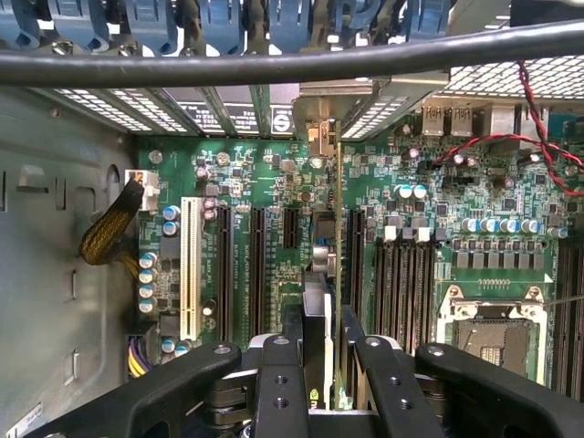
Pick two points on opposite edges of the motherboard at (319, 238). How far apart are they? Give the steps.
Real span ≈ 27.4 cm
Opposite edges: (139, 229), (557, 252)
Span in pixels = √((557 - 139)² + (252 - 229)²) = 419 px
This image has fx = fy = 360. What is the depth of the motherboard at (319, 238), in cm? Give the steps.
Depth = focal length · real span / span in pixels = 360 · 27.4 / 419 = 23.5 cm
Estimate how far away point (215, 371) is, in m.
0.10
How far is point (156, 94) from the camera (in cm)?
14.1
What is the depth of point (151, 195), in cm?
20.6
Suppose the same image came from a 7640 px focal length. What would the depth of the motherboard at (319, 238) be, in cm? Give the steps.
Depth = focal length · real span / span in pixels = 7640 · 27.4 / 419 = 499.6 cm
